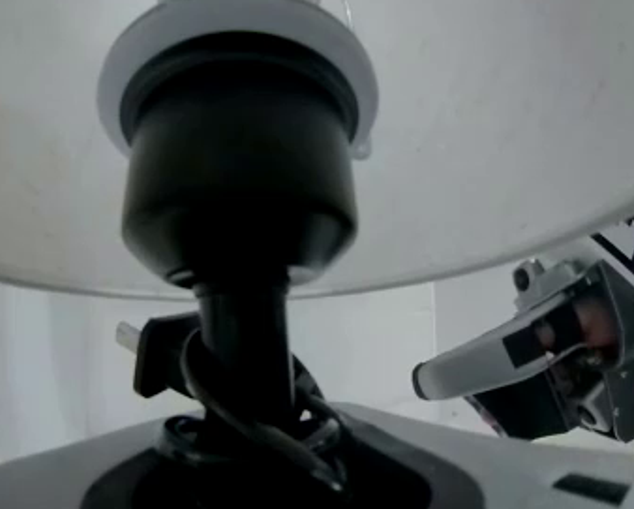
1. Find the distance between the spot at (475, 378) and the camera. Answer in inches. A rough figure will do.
roughly 6 in
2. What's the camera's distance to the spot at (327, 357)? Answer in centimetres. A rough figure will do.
roughly 48 cm
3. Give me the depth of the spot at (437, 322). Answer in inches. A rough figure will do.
roughly 25 in
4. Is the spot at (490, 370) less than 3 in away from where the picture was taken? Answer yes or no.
no
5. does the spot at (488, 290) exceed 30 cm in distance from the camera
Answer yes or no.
yes
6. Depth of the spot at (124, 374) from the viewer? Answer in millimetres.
roughly 314 mm
